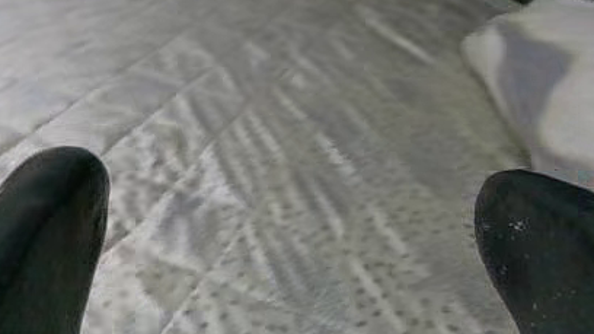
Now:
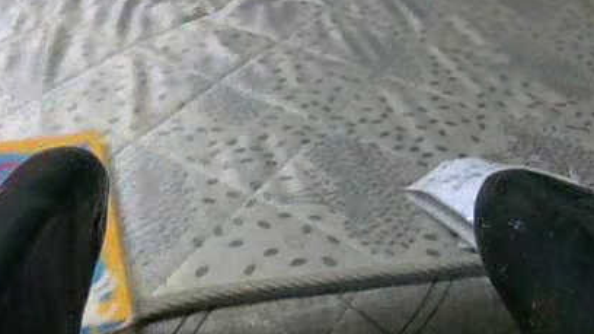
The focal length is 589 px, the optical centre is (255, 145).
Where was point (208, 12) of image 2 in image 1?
[128, 229]
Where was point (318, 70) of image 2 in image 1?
[244, 319]
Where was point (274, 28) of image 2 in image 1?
[197, 255]
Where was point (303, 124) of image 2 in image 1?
out of view
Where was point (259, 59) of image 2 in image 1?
[185, 309]
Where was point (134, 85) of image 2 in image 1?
out of view
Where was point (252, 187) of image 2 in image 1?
out of view
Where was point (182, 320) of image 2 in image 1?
out of view
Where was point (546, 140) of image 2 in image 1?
out of view
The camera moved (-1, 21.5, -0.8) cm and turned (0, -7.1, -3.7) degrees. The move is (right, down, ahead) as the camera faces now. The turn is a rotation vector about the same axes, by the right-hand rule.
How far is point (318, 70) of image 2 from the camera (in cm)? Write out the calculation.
Same point in image 1: (244, 319)
Lens distortion: small
Without the rotation = (244, 319) rotated by (0, 7.1, 3.7) degrees = (306, 321)
Shift in y = 321 - 70 = 251 px
Pixels from centre = 321 - 145 = 176 px
Depth = (focal length * move down - pixels from centre * move ahead) / shift = (589 * 21.5 - 176 * (-0.8)) / 251 = (12663.5 - (-140.8)) / 251 = 12804.3 / 251 = 51.0 cm
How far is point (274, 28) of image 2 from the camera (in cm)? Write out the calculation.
Same point in image 1: (197, 255)
Lens distortion: small
Without the rotation = (197, 255) rotated by (0, 7.1, 3.7) degrees = (263, 253)
Shift in y = 253 - 28 = 225 px
Pixels from centre = 253 - 145 = 108 px
Depth = (focal length * move down - pixels from centre * move ahead) / shift = (589 * 21.5 - 108 * (-0.8)) / 225 = (12663.5 - (-86.4)) / 225 = 12749.9 / 225 = 56.7 cm
